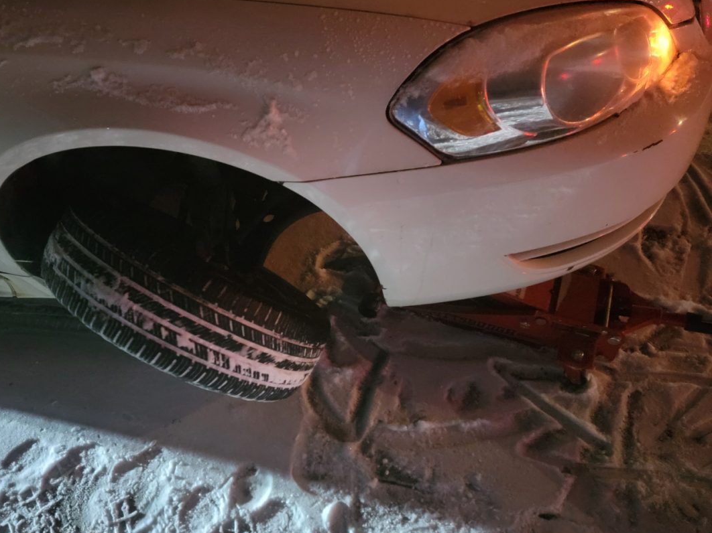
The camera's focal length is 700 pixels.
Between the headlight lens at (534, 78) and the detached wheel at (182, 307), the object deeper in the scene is the detached wheel.
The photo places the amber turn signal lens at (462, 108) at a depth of 1.17 m.
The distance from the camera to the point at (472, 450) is 1.75 m.
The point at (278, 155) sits 1.21 m from the camera.
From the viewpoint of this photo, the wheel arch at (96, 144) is 1.27 m away.
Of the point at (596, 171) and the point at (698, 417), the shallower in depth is the point at (596, 171).
